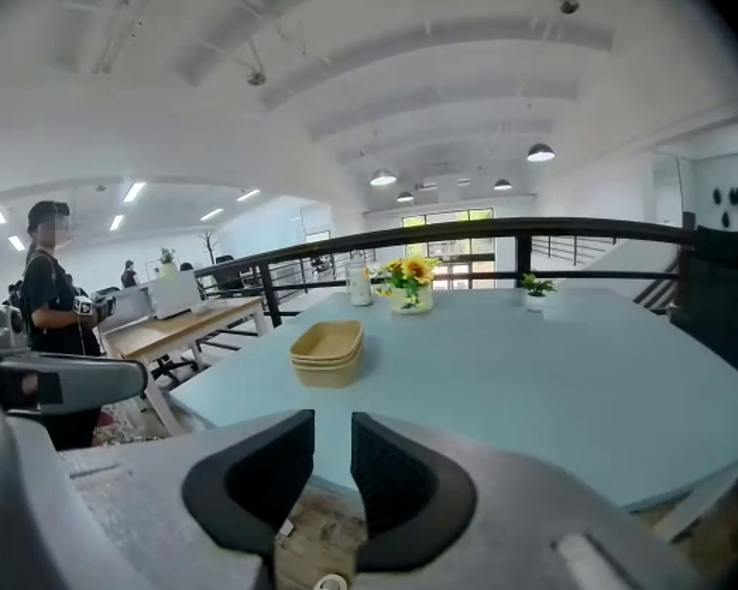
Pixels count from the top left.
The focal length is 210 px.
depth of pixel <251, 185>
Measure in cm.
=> 290 centimeters.
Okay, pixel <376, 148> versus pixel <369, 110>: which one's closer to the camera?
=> Pixel <369, 110>.
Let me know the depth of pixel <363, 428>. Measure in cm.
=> 8 centimeters.
